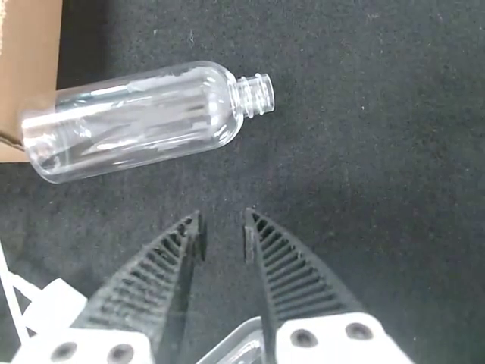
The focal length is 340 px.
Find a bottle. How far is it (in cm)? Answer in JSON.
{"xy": [143, 122], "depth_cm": 15.2}
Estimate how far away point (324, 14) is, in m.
0.204
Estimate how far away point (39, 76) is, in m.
0.172
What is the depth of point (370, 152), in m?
0.187
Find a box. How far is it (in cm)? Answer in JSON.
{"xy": [26, 61], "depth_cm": 16.4}
